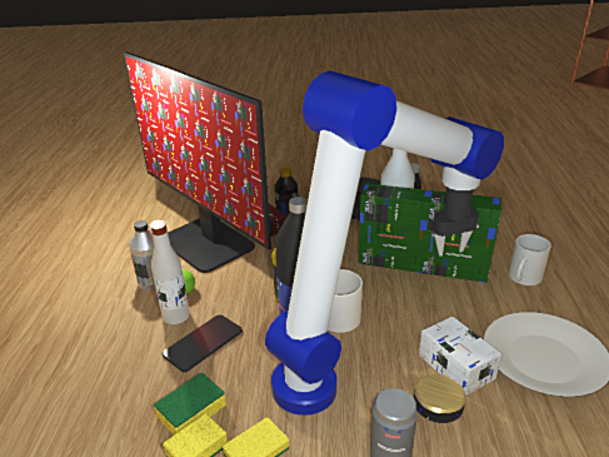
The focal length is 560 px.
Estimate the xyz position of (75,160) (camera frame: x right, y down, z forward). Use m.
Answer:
(-0.787, -0.233, 1.893)

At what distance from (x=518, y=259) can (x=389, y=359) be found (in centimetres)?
39.3

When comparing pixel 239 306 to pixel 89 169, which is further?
pixel 89 169

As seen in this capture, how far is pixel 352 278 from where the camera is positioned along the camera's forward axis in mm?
1167

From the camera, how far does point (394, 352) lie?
1094mm

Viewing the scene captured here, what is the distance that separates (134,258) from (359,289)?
50.6cm

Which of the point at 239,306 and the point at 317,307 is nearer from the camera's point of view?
the point at 317,307

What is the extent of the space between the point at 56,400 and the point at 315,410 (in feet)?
1.57

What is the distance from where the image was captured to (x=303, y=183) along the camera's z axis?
170.5 centimetres

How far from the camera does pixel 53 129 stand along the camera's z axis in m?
2.15

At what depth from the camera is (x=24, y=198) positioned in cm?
167.1

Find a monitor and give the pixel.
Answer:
[204, 159]

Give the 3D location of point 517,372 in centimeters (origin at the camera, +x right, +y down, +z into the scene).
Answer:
(38.5, 26.2, 103.6)

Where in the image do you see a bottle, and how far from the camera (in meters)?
[285,190], 1.458 meters

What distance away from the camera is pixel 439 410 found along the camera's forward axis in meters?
0.93

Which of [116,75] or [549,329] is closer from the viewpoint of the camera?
[549,329]

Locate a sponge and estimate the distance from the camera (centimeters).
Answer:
(189, 403), 94.6 centimeters

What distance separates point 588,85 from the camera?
235.5 centimetres

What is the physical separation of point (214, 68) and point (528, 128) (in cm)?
150.5

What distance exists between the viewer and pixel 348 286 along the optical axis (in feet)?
3.88
